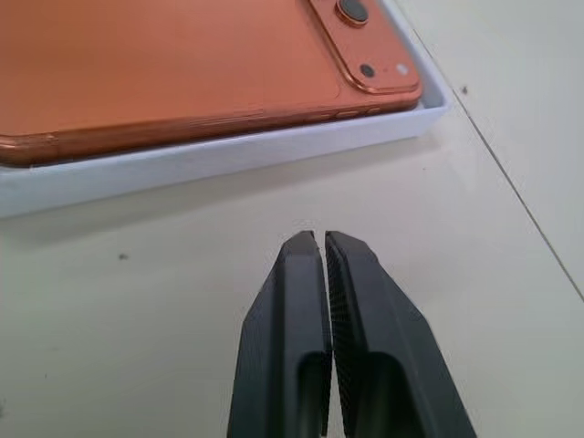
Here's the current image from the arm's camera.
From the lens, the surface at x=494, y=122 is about 21.0 cm away.
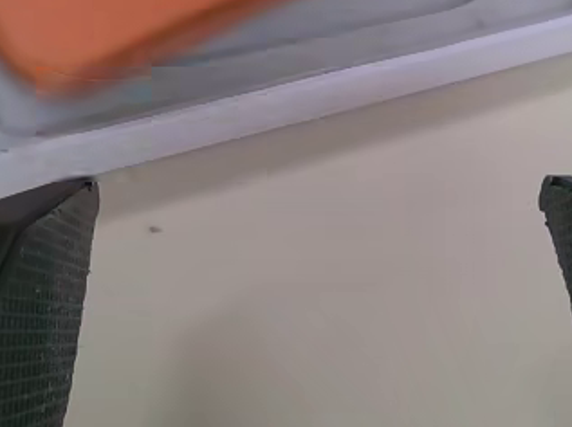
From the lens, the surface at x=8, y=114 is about 15.0 cm away.
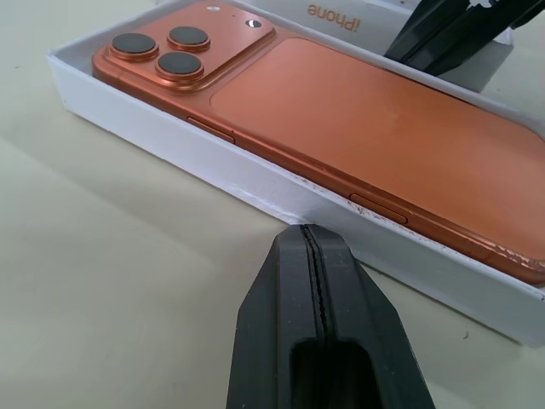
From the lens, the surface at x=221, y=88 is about 10.6 cm away.
